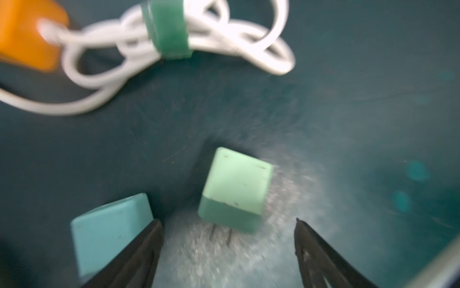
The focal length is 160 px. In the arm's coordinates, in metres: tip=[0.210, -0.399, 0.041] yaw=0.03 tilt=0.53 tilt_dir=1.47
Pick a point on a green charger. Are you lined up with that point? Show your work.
Green charger: at (236, 189)
Going straight down, the gripper lands at: (227, 227)
Gap right in the picture ~ 0.006 m
Gap up in the picture ~ 0.021 m
Picture right, in the arm's axes = (cos(yaw), sin(yaw)) = (cos(0.03), sin(0.03)) = (1.000, 0.030)
Picture up, in the arm's axes = (-sin(yaw), cos(yaw)) = (-0.030, 1.000)
Move = gap right * picture right + gap up * picture up = 0.006 * (1.000, 0.030) + 0.021 * (-0.030, 1.000) = (0.005, 0.021) m
Target = tip + move = (0.210, -0.399) + (0.005, 0.021) = (0.215, -0.378) m
Distance to move = sqrt(0.005**2 + 0.021**2) = 0.022 m
Lined up (within 0.02 m)? 0.022 >= 0.02, so no
